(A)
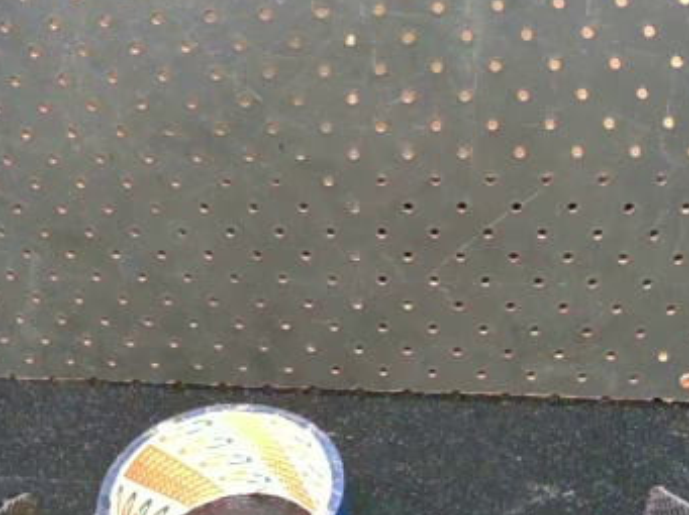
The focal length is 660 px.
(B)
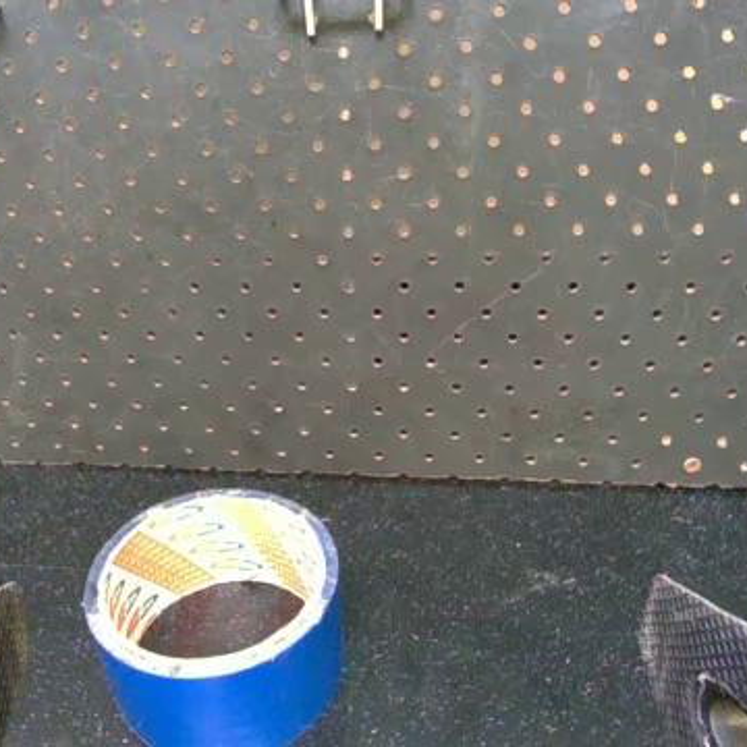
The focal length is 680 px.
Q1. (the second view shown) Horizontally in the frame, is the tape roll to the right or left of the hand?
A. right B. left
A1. B.

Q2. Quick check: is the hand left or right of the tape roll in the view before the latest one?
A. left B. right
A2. B.

